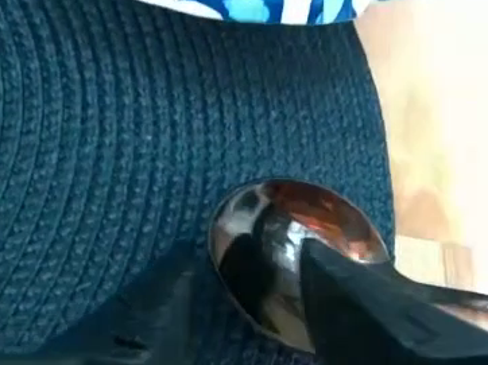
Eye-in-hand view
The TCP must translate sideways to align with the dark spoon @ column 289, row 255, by 0.9 cm right.
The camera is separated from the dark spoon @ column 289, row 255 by 11.2 cm.
